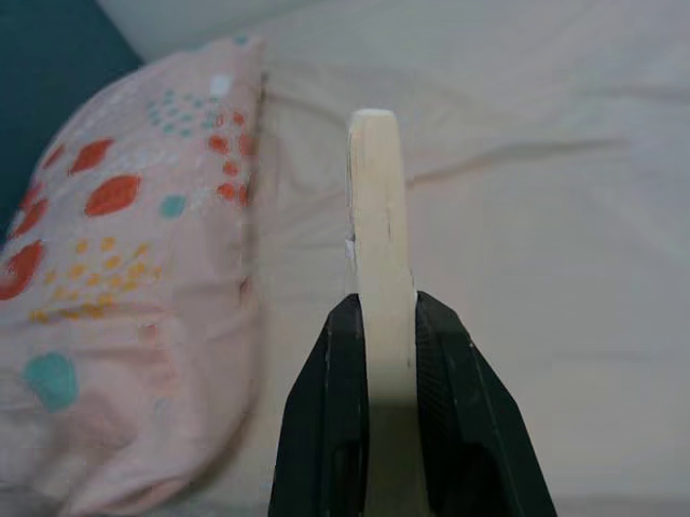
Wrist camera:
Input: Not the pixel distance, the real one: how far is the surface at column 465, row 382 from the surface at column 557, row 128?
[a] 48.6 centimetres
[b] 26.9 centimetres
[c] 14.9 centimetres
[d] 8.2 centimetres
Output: a
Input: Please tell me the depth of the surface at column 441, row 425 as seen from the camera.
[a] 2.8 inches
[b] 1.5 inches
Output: a
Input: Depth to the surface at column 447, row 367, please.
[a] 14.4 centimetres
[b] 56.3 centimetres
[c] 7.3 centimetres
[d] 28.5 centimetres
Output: c
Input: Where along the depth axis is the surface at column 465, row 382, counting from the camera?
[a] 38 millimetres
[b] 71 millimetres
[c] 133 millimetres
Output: b
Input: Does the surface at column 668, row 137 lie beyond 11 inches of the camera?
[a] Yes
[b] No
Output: a
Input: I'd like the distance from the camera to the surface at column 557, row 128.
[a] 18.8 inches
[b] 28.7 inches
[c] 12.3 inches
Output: a
